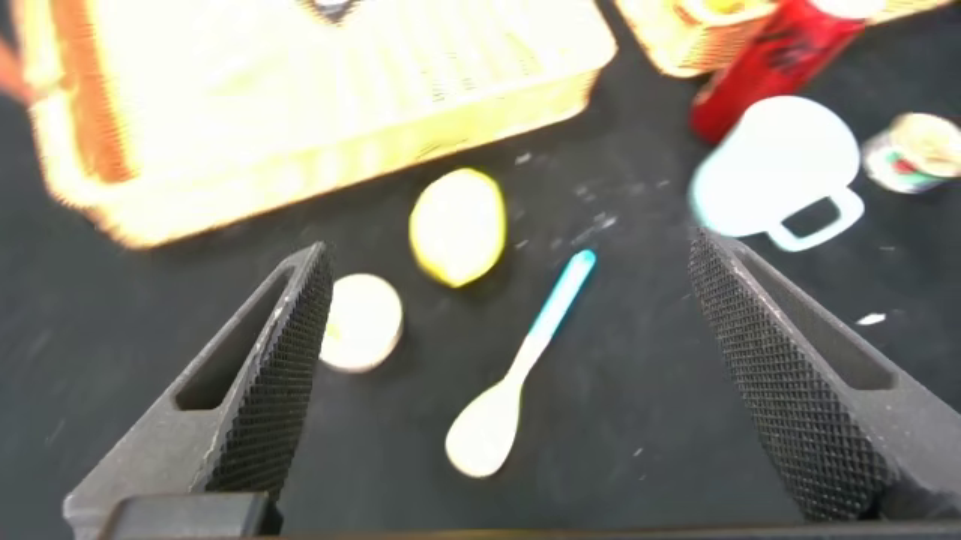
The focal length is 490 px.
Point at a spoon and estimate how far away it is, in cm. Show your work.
Position in the image: (518, 375)
Edges: (463, 473), (570, 258)
Size in the image = √((570 - 463)² + (473 - 258)²) = 240 px
Real size ≈ 18.0 cm
Distance = focal length × real size / size in the image = 490 × 18.0 / 240 = 36.8 cm
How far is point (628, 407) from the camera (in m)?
0.353
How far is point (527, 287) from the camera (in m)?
0.379
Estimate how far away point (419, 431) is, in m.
0.333
